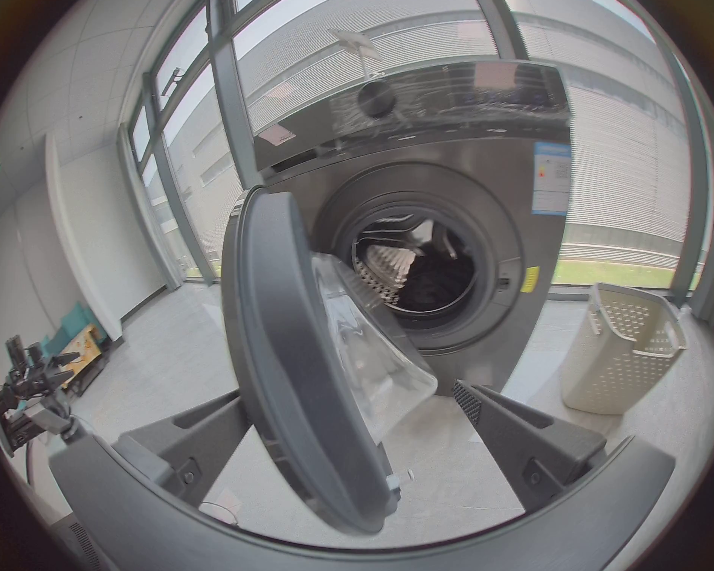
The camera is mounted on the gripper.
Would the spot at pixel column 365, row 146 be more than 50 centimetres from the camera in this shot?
No.
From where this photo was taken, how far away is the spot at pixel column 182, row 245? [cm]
I'd estimate 208.0 centimetres.
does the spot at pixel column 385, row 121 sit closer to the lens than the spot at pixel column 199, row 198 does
Yes.
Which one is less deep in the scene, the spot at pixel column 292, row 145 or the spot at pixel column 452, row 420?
The closer one is the spot at pixel column 292, row 145.
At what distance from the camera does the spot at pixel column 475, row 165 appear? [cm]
The depth is 23.0 centimetres.
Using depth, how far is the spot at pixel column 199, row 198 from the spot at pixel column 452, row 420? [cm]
approx 243.4 centimetres
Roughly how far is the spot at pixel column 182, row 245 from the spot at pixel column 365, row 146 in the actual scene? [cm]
It's about 300.0 centimetres.
